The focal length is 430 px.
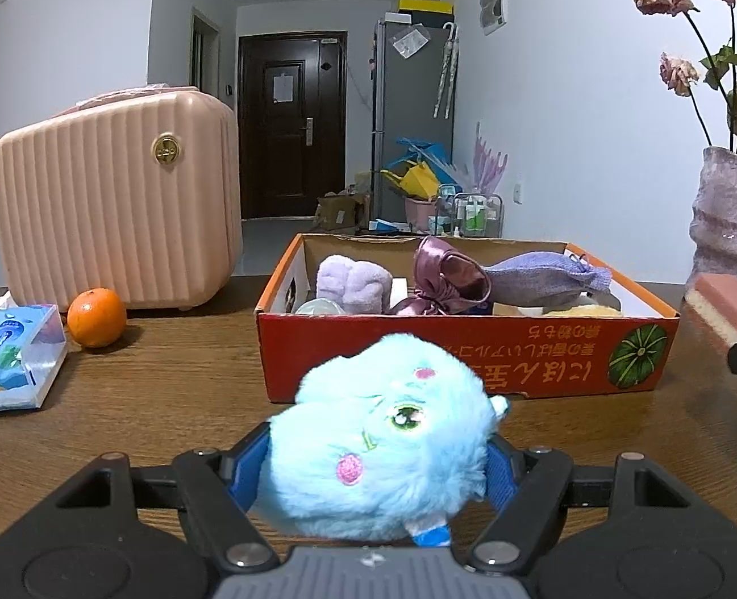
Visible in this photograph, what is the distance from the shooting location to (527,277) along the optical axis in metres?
0.328

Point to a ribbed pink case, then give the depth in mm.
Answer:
(116,202), 369 mm

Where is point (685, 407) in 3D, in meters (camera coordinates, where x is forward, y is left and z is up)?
(0.274, -0.265, -0.086)

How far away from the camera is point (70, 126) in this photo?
33.1 centimetres

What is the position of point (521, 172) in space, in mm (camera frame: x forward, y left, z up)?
(1707, -660, 558)

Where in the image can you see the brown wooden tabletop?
(150, 401)

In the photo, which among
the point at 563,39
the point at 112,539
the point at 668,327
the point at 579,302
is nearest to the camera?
the point at 112,539

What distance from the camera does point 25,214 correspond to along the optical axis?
354 millimetres

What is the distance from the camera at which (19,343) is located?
0.248 metres

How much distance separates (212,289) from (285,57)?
14.711 feet

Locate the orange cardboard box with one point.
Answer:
(468,356)

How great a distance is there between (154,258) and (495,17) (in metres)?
2.138

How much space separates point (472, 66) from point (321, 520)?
2700 mm

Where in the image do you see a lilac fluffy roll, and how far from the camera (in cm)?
(354, 285), 31.4 cm

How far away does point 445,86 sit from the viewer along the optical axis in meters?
2.665

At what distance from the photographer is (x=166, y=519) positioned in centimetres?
18.3

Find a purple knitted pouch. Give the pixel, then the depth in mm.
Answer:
(542, 276), 325 mm

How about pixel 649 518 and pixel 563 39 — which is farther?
pixel 563 39

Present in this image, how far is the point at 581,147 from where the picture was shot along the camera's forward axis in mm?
1221

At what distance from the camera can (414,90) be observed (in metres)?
2.666

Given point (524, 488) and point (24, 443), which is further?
point (24, 443)

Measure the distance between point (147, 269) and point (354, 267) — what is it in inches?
9.13
